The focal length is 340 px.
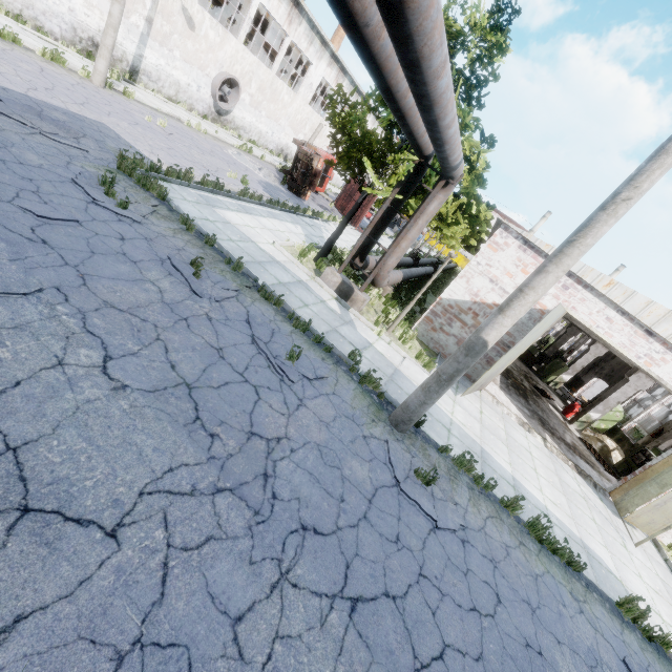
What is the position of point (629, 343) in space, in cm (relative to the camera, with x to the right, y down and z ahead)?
(946, 25, 1084)

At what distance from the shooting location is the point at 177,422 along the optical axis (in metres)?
4.20

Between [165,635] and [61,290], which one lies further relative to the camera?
[61,290]

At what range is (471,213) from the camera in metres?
22.8

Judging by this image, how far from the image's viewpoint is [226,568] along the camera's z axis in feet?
10.8

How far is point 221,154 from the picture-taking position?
1833 cm

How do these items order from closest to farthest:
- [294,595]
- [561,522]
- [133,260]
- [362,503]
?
[294,595], [362,503], [133,260], [561,522]

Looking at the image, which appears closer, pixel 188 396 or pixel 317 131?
pixel 188 396

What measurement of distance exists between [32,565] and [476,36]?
13613 mm

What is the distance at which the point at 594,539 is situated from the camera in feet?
28.4

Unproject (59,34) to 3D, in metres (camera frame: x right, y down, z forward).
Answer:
(-12.96, -14.14, 15.74)

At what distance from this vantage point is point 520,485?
335 inches

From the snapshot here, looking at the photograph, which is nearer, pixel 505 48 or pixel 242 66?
pixel 505 48

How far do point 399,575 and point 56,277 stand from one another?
6.30m

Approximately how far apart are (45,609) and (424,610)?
394cm

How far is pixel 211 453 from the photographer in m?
4.15

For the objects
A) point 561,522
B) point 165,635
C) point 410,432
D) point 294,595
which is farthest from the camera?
point 561,522

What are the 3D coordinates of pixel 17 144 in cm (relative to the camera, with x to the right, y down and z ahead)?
(-665, -400, 701)

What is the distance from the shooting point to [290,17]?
2420 cm

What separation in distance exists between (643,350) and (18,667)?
1473cm

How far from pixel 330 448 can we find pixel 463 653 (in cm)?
294

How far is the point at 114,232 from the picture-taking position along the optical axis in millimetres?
6617

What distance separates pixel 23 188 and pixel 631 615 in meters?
14.0
